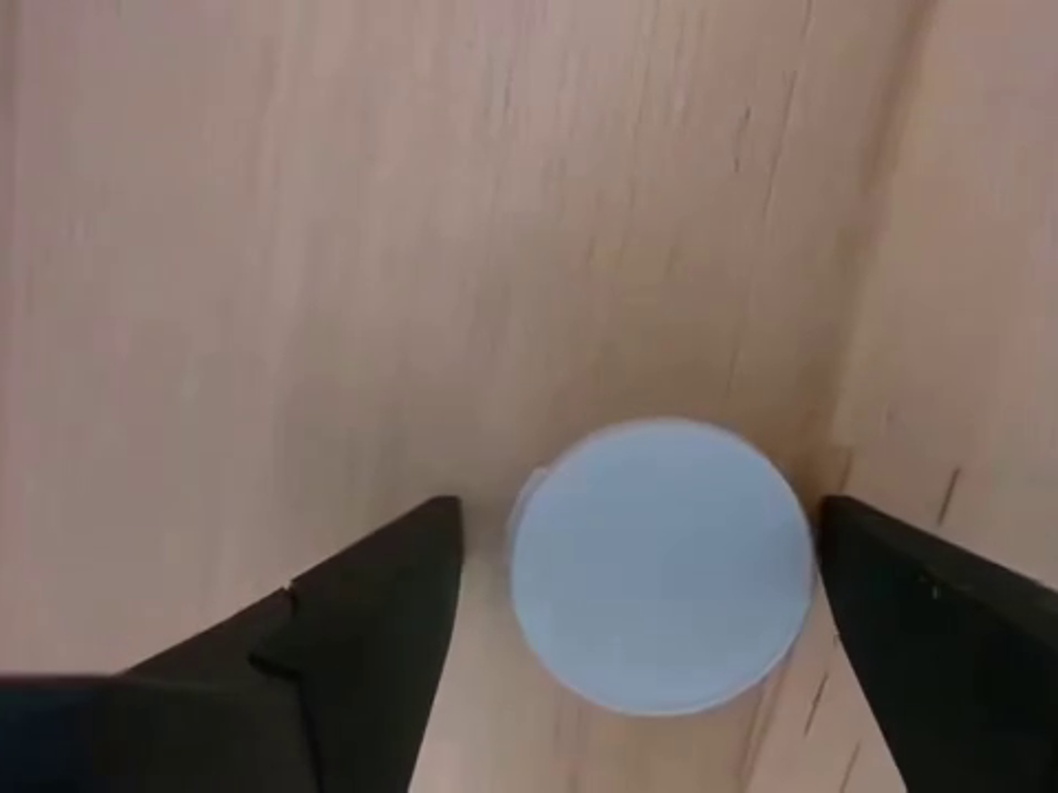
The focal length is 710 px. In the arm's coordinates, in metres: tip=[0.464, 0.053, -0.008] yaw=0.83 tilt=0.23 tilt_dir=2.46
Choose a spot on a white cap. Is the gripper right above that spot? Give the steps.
White cap: at (657, 565)
Going straight down, the gripper lands at: (650, 520)
Gap right in the picture ≈ -0.001 m
Gap up in the picture ≈ 0.001 m
Picture right, in the arm's axes = (cos(yaw), sin(yaw)) = (cos(0.83), sin(0.83)) = (0.675, 0.738)
Picture up, in the arm's axes = (-sin(yaw), cos(yaw)) = (-0.738, 0.675)
Move = gap right · picture right + gap up · picture up = -0.001 · (0.675, 0.738) + 0.001 · (-0.738, 0.675) = (-0.001, 0.000) m
New position = tip + move = (0.464, 0.053) + (-0.001, 0.000) = (0.463, 0.053) m
Distance to move = √((-0.001)² + 0.000²) = 0.001 m
Lined up (within 0.02 m)? 0.001 < 0.02, so yes
